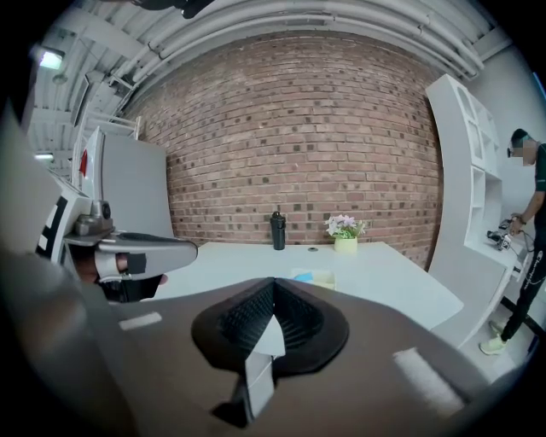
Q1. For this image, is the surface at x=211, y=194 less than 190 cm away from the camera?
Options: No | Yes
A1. Yes

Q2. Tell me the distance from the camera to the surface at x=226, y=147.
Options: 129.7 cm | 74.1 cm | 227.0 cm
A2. 74.1 cm

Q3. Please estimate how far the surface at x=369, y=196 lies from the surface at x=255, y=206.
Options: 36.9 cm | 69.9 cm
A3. 69.9 cm

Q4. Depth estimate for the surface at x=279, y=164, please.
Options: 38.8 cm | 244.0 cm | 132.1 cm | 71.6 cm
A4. 71.6 cm

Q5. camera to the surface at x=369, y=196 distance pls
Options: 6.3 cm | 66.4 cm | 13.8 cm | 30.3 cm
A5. 66.4 cm

